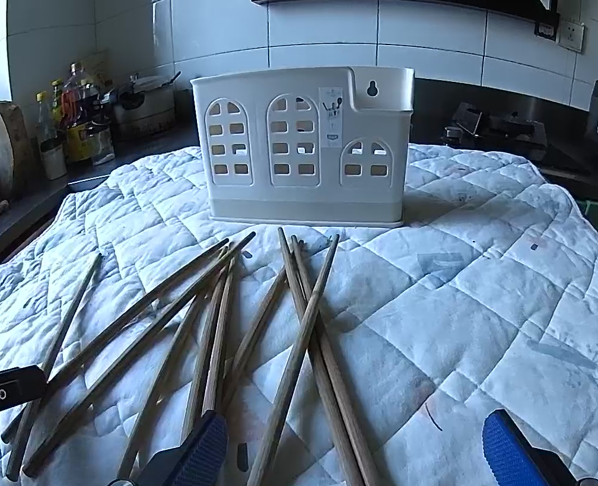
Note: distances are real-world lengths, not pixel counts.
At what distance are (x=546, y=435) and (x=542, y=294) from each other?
4.98 inches

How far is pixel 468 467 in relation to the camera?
0.123 meters

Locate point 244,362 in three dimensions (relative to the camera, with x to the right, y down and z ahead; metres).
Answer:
(-0.031, 0.064, 0.191)

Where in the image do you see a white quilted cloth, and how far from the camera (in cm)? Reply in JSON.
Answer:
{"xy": [502, 341], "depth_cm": 18.8}

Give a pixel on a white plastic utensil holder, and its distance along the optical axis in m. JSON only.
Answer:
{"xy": [303, 151], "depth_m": 0.308}

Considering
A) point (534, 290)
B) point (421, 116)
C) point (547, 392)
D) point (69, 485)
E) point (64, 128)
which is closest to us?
point (69, 485)

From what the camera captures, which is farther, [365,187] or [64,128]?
[64,128]

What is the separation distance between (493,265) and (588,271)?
9.9 centimetres

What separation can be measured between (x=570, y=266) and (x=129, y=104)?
3.435ft

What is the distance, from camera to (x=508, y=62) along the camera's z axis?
914mm

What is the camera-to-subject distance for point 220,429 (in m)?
0.104

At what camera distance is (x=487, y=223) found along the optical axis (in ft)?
1.061

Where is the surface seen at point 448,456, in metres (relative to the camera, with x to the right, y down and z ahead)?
(0.064, 0.091, 0.130)

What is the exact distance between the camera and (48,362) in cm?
18.8

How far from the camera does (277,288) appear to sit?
247 mm

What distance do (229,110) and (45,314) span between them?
232 mm

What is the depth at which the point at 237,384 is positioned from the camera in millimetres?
179

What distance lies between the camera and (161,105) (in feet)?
3.278

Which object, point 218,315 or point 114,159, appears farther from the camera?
point 114,159
